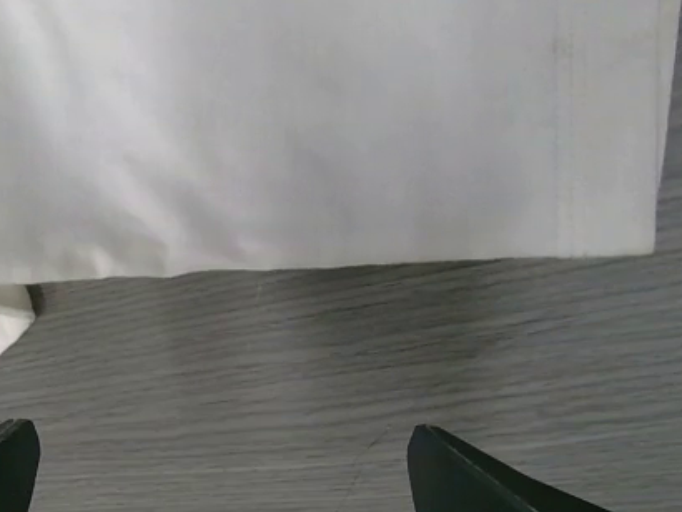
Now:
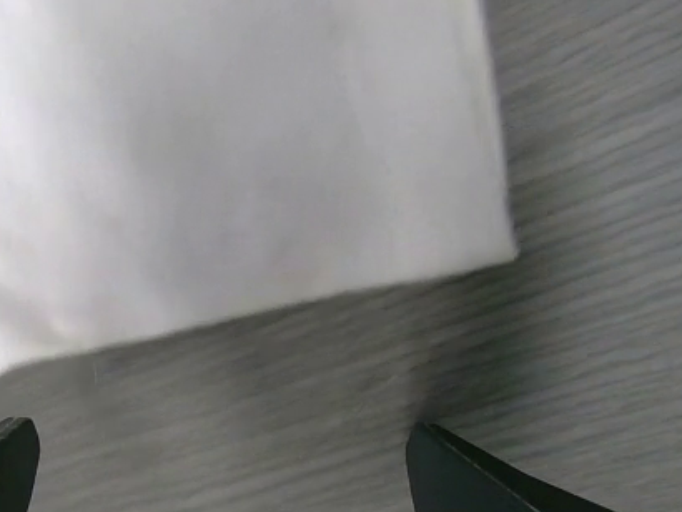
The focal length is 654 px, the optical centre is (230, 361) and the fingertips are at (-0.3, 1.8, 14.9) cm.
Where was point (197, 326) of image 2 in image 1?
[367, 266]
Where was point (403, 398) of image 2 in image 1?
[519, 356]
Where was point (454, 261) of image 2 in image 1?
[600, 247]
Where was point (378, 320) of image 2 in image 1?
[518, 286]
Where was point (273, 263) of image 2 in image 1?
[447, 225]
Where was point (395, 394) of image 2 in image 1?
[513, 352]
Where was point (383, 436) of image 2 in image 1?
[494, 386]
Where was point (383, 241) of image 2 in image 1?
[546, 221]
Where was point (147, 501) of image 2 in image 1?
[268, 412]
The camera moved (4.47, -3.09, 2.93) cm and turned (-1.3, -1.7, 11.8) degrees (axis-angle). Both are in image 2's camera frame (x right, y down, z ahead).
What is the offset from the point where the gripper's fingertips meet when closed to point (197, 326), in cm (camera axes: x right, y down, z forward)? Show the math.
Same point in image 1: (367, 266)
Lens distortion: small
Corrected for the turn = (367, 266) rotated by (1.3, 1.7, -11.8) degrees = (364, 222)
Shift in x = 364 - 197 = 167 px
Pixels from centre = 364 - 230 = 134 px
Depth = (focal length * move right - pixels from centre * move ahead) / shift = (654 * 4.47 - 134 * 2.93) / 167 = (2923.38 - 392.62) / 167 = 2530.76 / 167 = 15.2 cm
Right of the camera = (x - centre x) * depth / focal length = (197 - 230) * 15.2 / 654 = -0.8 cm
Down from the camera = (y - centre y) * depth / focal length = (326 - 361) * 15.2 / 654 = -0.8 cm
From the fingertips = (right, down, depth) - fingertips = (-0.8, -0.8, 15.2) - (-0.3, 1.8, 14.9) = (-0.5, -2.6, 0.3) cm
Between the fingers? no
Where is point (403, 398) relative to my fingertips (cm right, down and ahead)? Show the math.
Same point in image 1: (519, 356)
Lens distortion: small
Corrected for the turn = (519, 356) rotated by (1.3, 1.7, -11.8) degrees = (534, 279)
Shift in x = 534 - 403 = 131 px
Pixels from centre = 534 - 230 = 304 px
Depth = (focal length * move right - pixels from centre * move ahead) / shift = (654 * 4.47 - 304 * 2.93) / 131 = (2923.38 - 890.72) / 131 = 2032.66 / 131 = 15.5 cm
Right of the camera = (x - centre x) * depth / focal length = (403 - 230) * 15.5 / 654 = 4.1 cm
Down from the camera = (y - centre y) * depth / focal length = (398 - 361) * 15.5 / 654 = 0.9 cm
From the fingertips = (right, down, depth) - fingertips = (4.1, 0.9, 15.5) - (-0.3, 1.8, 14.9) = (4.4, -0.9, 0.6) cm
Between the fingers? maybe
